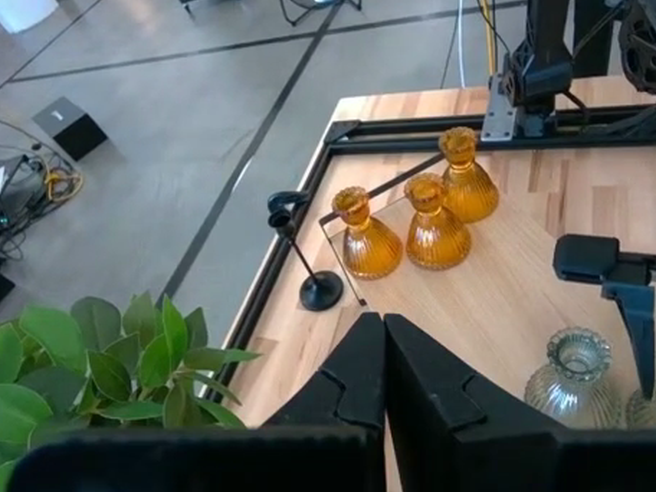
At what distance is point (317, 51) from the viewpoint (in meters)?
3.177

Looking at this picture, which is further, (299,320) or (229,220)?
(229,220)

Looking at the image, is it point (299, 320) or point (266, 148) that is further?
point (266, 148)

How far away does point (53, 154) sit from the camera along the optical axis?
10.864ft

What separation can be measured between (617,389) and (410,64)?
2659 mm

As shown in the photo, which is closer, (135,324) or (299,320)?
(135,324)

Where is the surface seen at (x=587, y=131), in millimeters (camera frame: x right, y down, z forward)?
(409, -180, 720)

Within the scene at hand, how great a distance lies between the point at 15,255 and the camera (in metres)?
2.775

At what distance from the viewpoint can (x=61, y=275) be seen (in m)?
2.507

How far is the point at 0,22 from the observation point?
5374 millimetres

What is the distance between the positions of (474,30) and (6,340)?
297.9cm

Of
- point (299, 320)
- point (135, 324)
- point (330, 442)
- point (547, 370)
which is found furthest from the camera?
point (299, 320)

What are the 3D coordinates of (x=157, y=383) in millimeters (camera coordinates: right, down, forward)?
(-84, 68, 231)

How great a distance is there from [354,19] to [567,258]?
338.4 cm

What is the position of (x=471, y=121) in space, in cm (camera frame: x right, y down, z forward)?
(25.6, -22.2, 82.6)

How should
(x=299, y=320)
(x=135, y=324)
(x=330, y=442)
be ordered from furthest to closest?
1. (x=299, y=320)
2. (x=135, y=324)
3. (x=330, y=442)

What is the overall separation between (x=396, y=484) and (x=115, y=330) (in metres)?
0.381

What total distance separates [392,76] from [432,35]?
1.461 ft

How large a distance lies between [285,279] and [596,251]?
0.511 meters

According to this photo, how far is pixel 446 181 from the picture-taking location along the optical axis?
1.664ft

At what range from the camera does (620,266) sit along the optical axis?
0.303m

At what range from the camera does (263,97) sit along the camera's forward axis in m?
3.008

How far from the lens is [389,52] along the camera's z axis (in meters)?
2.880
